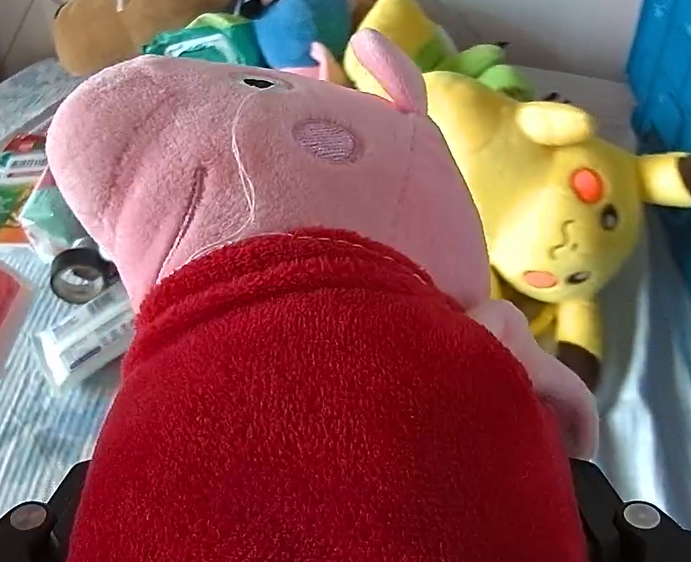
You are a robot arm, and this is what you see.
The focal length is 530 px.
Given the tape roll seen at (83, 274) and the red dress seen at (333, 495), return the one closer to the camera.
the red dress
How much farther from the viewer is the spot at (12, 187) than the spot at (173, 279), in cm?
41 centimetres
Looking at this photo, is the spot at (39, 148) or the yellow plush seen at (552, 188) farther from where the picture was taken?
the spot at (39, 148)
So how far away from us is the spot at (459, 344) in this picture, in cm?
8 centimetres
